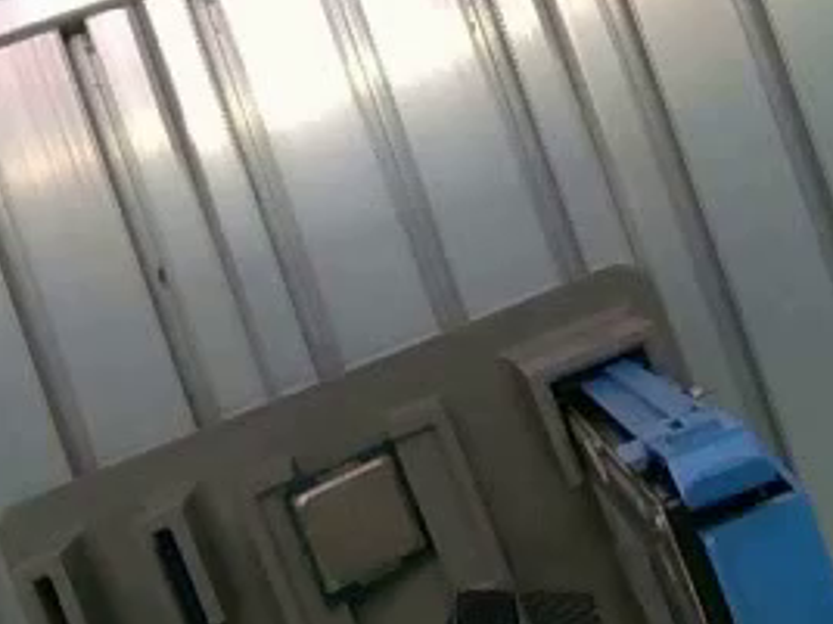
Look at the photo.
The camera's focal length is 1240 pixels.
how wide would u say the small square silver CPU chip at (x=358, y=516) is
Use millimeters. The small square silver CPU chip at (x=358, y=516) is approximately 31 mm in width.
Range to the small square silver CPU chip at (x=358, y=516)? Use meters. The small square silver CPU chip at (x=358, y=516) appears at a camera distance of 0.357 m.
